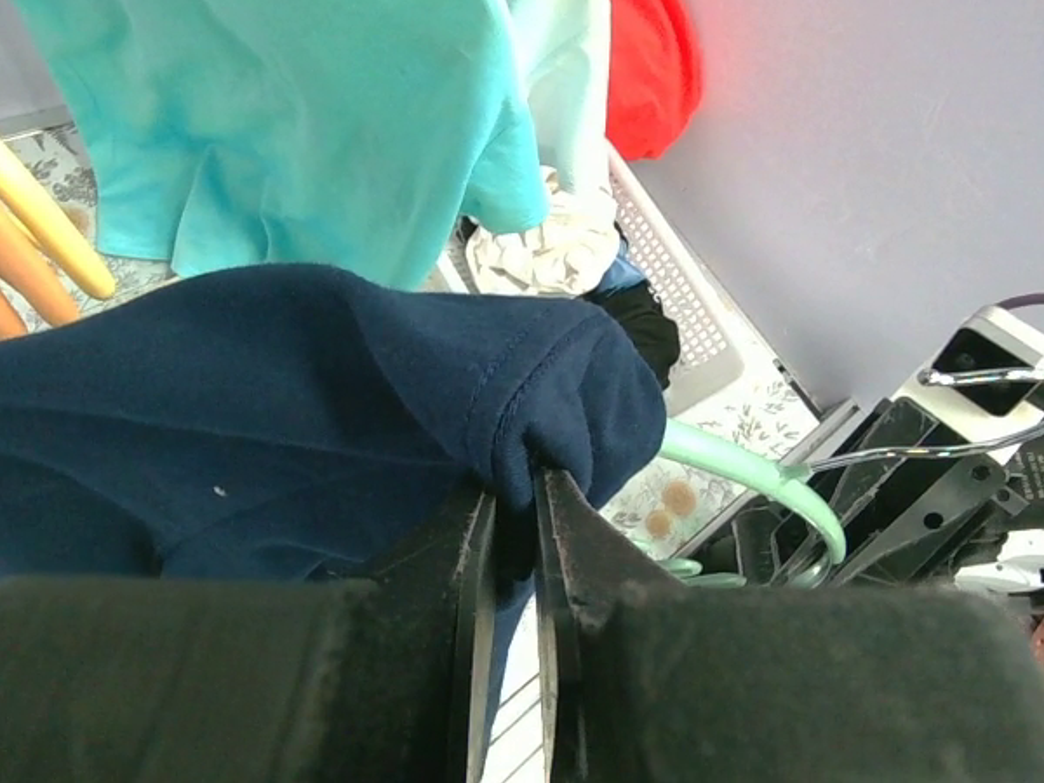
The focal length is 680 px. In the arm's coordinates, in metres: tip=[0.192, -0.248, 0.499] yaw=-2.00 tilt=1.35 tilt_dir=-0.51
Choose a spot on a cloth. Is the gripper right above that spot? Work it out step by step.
Cloth: at (319, 108)
Spot straight below the gripper: (509, 462)
Error right in the picture ~ -0.062 m
Error up in the picture ~ 0.275 m
Picture right, in the arm's axes = (cos(yaw), sin(yaw)) = (cos(-2.00), sin(-2.00)) = (-0.416, -0.909)
Picture up, in the arm's axes = (-sin(yaw), cos(yaw)) = (0.909, -0.416)
Move = error right * picture right + error up * picture up = -0.062 * (-0.416, -0.909) + 0.275 * (0.909, -0.416) = (0.276, -0.058) m
New position = tip + move = (0.192, -0.248) + (0.276, -0.058) = (0.468, -0.306) m
Length of the move = sqrt(0.276**2 + (-0.058)**2) = 0.282 m
Lined up (within 0.02 m)? 0.282 >= 0.02, so no
